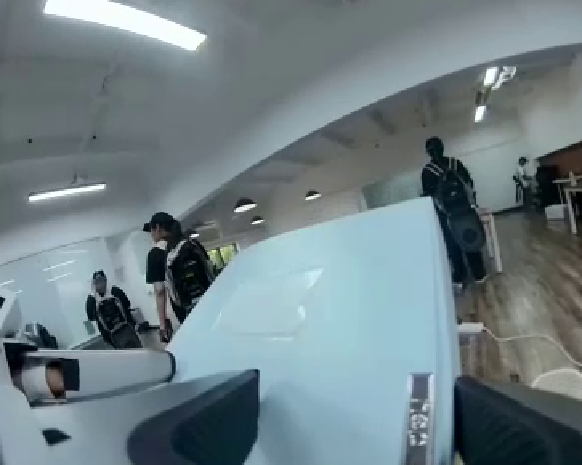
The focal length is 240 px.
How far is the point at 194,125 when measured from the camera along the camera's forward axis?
3882 millimetres

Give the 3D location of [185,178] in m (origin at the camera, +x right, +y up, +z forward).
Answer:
(-1.863, 0.940, 4.250)

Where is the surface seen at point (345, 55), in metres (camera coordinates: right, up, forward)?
(0.493, 1.958, 2.325)

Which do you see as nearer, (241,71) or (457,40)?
(457,40)

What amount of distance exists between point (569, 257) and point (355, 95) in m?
3.131

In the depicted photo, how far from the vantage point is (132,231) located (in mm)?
5073

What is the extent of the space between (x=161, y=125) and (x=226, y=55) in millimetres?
1864

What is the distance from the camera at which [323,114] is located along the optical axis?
2.584 meters

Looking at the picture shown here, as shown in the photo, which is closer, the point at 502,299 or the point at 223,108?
the point at 502,299

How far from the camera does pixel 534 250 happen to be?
7.389 ft

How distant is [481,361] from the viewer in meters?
1.049

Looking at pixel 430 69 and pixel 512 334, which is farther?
pixel 430 69

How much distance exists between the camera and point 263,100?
303.1 cm

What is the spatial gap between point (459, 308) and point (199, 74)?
436.3 cm

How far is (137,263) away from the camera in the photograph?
5.411m

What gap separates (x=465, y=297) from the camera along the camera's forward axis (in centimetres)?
192.7

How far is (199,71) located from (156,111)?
3.502 feet
